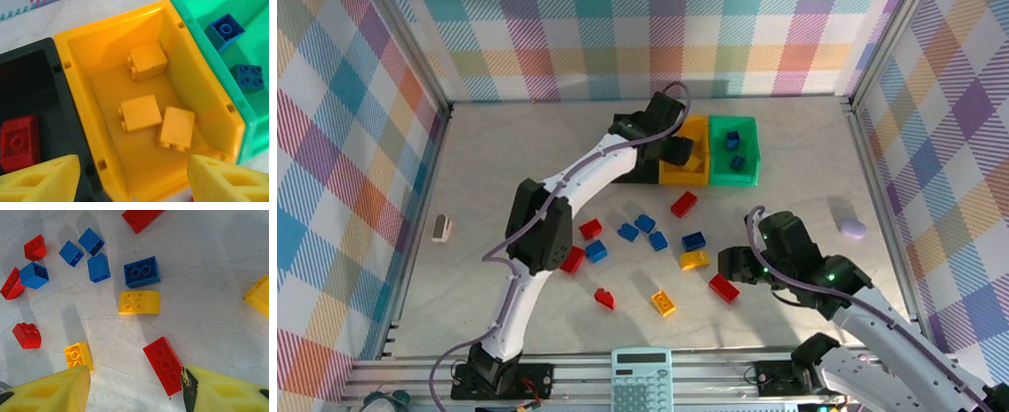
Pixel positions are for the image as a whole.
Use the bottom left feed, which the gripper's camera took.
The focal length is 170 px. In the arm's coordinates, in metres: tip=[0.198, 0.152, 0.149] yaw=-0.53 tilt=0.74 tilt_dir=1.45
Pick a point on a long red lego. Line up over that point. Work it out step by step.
Long red lego: at (164, 365)
Going straight down, the gripper lands at: (168, 359)
Error right in the image ≈ -0.004 m
Error up in the image ≈ -0.007 m
Image right, in the arm's axes = (cos(yaw), sin(yaw)) = (cos(-0.53), sin(-0.53)) = (0.863, -0.506)
Image up, in the arm's axes = (-sin(yaw), cos(yaw)) = (0.506, 0.863)
Move = error right · image right + error up · image up = -0.004 · (0.863, -0.506) + (-0.007) · (0.506, 0.863) = (-0.007, -0.004) m
Target = tip + move = (0.198, 0.152) + (-0.007, -0.004) = (0.191, 0.148) m
Distance to move = √((-0.007)² + (-0.004)²) = 0.008 m
Already lined up (within 0.02 m)? 0.008 < 0.02, so yes
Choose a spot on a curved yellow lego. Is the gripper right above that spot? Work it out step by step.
Curved yellow lego: at (139, 303)
Going straight down, the gripper lands at: (168, 359)
Error right in the image ≈ -0.037 m
Error up in the image ≈ 0.075 m
Image right, in the arm's axes = (cos(yaw), sin(yaw)) = (cos(-0.53), sin(-0.53)) = (0.863, -0.506)
Image up, in the arm's axes = (-sin(yaw), cos(yaw)) = (0.506, 0.863)
Move = error right · image right + error up · image up = -0.037 · (0.863, -0.506) + 0.075 · (0.506, 0.863) = (0.006, 0.083) m
Target = tip + move = (0.198, 0.152) + (0.006, 0.083) = (0.204, 0.235) m
Distance to move = √(0.006² + 0.083²) = 0.083 m
Lined up (within 0.02 m)? 0.083 ≥ 0.02, so no
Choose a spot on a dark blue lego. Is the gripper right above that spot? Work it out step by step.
Dark blue lego: at (141, 272)
Going straight down, the gripper lands at: (168, 359)
Error right in the image ≈ -0.030 m
Error up in the image ≈ 0.118 m
Image right, in the arm's axes = (cos(yaw), sin(yaw)) = (cos(-0.53), sin(-0.53)) = (0.863, -0.506)
Image up, in the arm's axes = (-sin(yaw), cos(yaw)) = (0.506, 0.863)
Move = error right · image right + error up · image up = -0.030 · (0.863, -0.506) + 0.118 · (0.506, 0.863) = (0.034, 0.117) m
Target = tip + move = (0.198, 0.152) + (0.034, 0.117) = (0.232, 0.269) m
Distance to move = √(0.034² + 0.117²) = 0.122 m
Lined up (within 0.02 m)? 0.122 ≥ 0.02, so no
